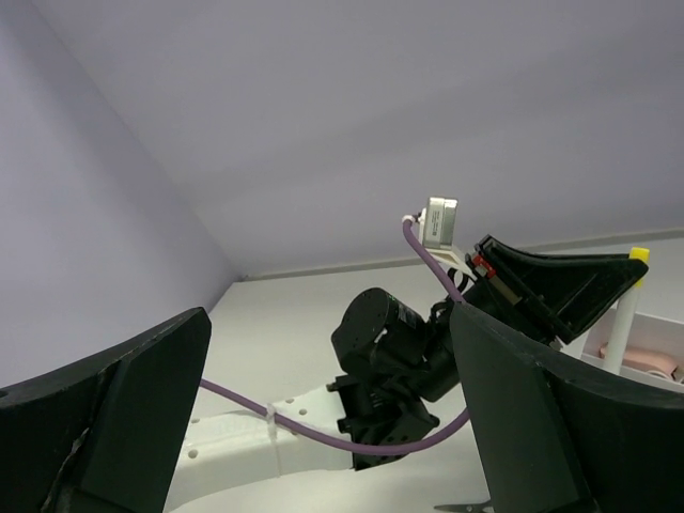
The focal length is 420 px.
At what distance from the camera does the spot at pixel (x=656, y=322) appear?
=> 37.5 cm
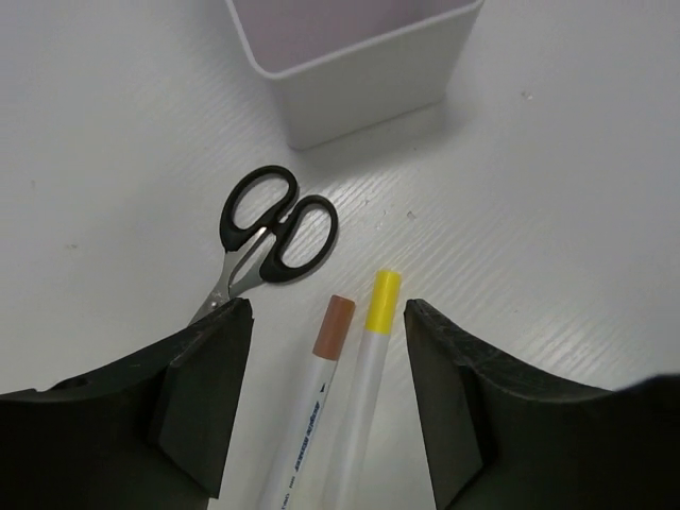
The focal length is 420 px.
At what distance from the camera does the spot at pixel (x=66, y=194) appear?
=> 22.5 cm
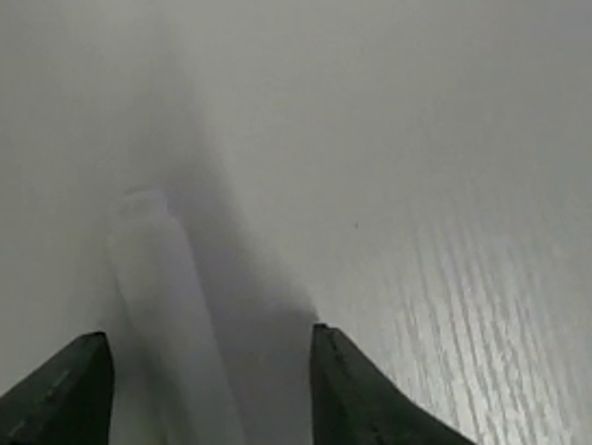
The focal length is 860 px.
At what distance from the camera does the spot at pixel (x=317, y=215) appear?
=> 15.2 cm
